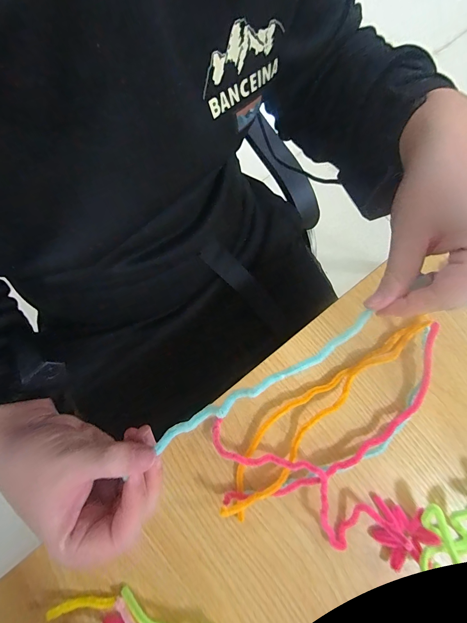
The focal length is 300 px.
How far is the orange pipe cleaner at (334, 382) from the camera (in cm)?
29.2
